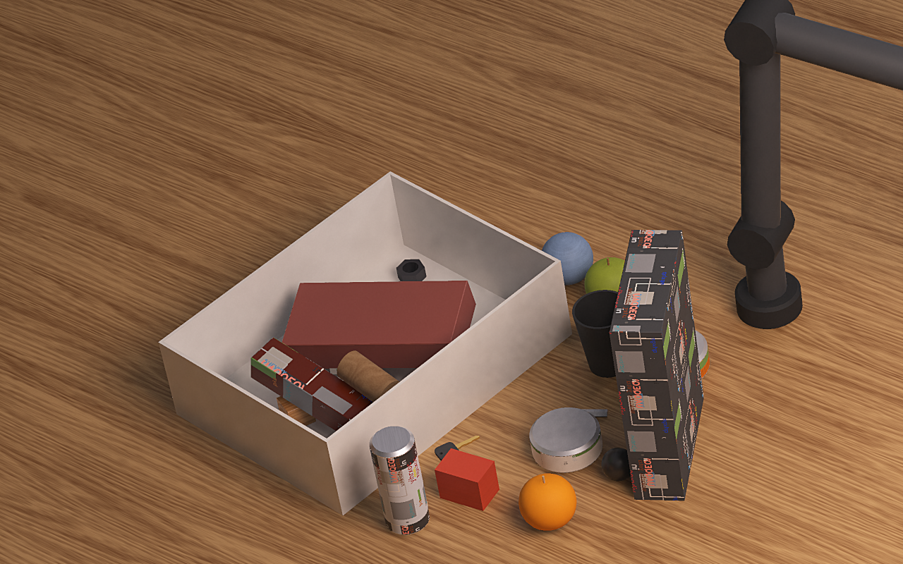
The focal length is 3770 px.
Input: Tell me the distance from the viewpoint to the box near (657, 364). (in m) No need to be exact. Use a full sentence.
Output: The box near (657, 364) appears at a camera distance of 4.3 m.
Input: How far does the camera sit from the nut near (411, 271) (m)? No need to be exact. Tell me briefly.
Output: The camera depth at the nut near (411, 271) is 4.8 m.
Input: I want to know how far the ball near (616, 464) is from the camera. (in m) No need to be exact. Use a full sentence.
Output: The distance between the lens and the ball near (616, 464) is 4.4 m.
Input: So how far is the ball near (616, 464) from the box near (657, 364) (m)? No need to be exact. Reply in plain English.
Output: Straight-line distance, the ball near (616, 464) to the box near (657, 364): 0.2 m.
